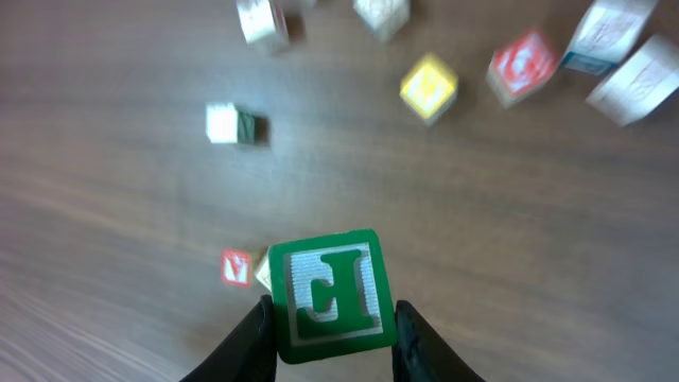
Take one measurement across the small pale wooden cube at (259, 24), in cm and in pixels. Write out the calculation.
Actual size ≈ 3.7 cm
Endpoints: (243, 29), (283, 19)
Size in the image = √((283 − 243)² + (29 − 19)²) = 41 px
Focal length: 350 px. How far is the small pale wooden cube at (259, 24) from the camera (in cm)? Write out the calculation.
Distance = focal length × actual size / size in the image = 350 × 3.7 / 41 = 31.6 cm
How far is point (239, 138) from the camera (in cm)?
31.0
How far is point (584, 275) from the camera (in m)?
0.244
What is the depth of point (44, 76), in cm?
43.4
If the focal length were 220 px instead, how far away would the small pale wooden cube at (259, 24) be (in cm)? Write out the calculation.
Distance = focal length × actual size / size in the image = 220 × 3.7 / 41 = 19.9 cm
